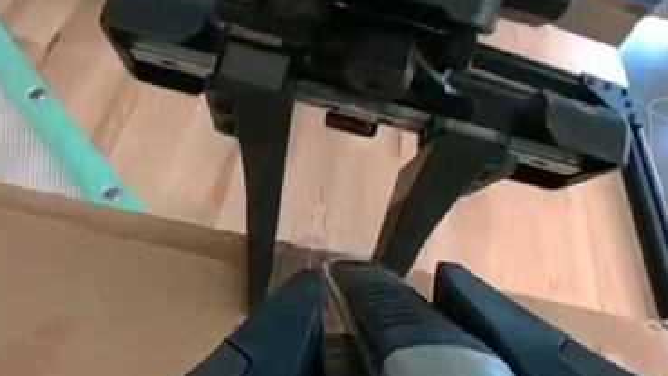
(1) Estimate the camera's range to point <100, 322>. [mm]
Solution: 213
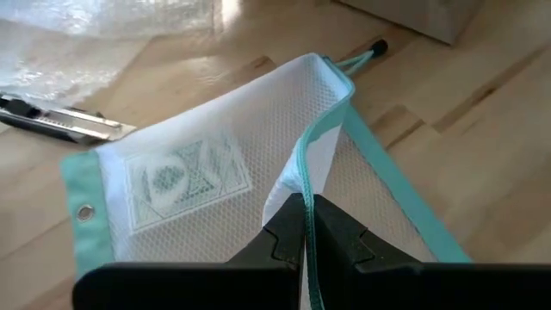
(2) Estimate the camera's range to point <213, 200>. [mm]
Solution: 215
